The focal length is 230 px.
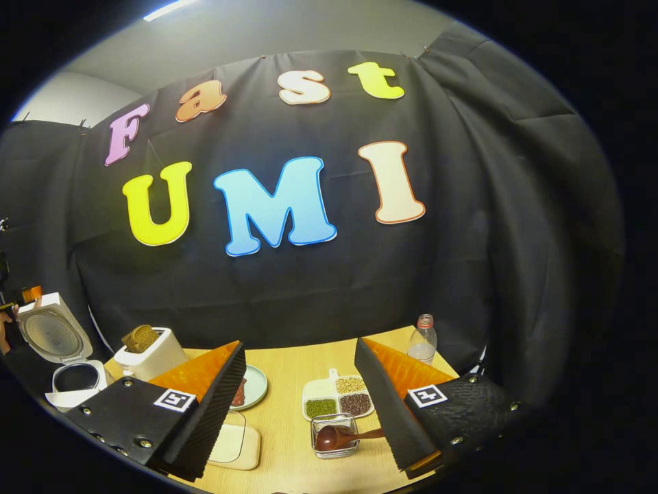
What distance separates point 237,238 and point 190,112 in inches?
22.47

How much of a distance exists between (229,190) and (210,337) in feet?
1.857

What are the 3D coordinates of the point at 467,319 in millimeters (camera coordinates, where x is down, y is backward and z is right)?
(270, -614, 485)

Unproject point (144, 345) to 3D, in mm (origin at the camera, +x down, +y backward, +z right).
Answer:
(279, -348, -442)

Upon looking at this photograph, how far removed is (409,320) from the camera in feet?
2.248

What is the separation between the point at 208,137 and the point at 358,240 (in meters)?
0.610

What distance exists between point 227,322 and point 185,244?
0.319 meters

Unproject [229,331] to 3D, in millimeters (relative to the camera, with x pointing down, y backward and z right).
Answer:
(324, -636, -322)

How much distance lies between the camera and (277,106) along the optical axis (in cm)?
57.8

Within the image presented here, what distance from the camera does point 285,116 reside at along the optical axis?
58.5 cm

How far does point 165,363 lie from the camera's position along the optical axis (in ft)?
1.224

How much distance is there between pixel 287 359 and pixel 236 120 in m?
0.859

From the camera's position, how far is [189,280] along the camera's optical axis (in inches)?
23.79

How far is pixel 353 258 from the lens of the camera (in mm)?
645

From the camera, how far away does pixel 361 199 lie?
0.630m

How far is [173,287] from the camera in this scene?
0.599 m

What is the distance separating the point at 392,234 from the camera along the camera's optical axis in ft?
2.122

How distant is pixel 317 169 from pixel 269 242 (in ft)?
0.926
